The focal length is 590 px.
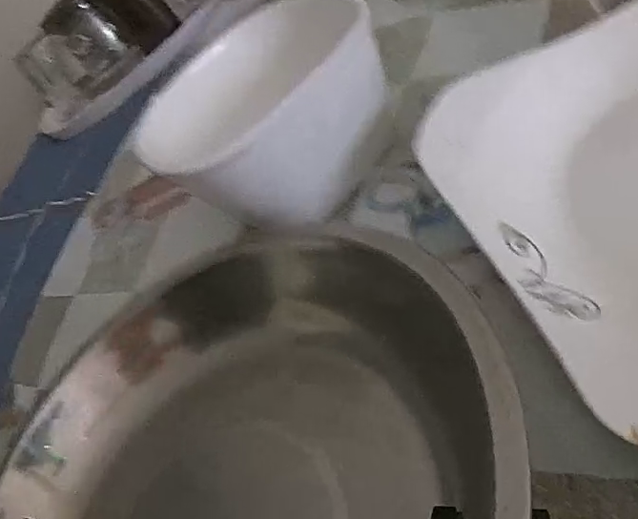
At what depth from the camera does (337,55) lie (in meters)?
0.212

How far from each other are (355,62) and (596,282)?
125 millimetres

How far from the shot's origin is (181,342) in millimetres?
233

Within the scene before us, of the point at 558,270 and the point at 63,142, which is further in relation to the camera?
the point at 63,142

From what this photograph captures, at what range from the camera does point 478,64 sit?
0.272 m

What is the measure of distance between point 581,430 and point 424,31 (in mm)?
247

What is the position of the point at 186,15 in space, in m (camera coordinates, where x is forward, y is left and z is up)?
(0.539, 0.142, 0.241)

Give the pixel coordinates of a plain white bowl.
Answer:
(272,107)

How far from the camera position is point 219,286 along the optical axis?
0.226 meters

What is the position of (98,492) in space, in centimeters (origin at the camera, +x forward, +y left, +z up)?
(22.3, 9.9, -9.1)

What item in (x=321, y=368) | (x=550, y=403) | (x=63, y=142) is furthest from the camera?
(x=63, y=142)

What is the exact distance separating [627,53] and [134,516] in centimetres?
26.5

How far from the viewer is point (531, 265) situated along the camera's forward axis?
0.166m

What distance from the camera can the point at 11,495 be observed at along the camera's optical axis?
8.66 inches

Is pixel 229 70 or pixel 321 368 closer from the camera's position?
pixel 321 368

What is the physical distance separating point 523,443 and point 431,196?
0.141 m

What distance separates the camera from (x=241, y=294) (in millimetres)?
222

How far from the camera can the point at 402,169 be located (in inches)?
9.96
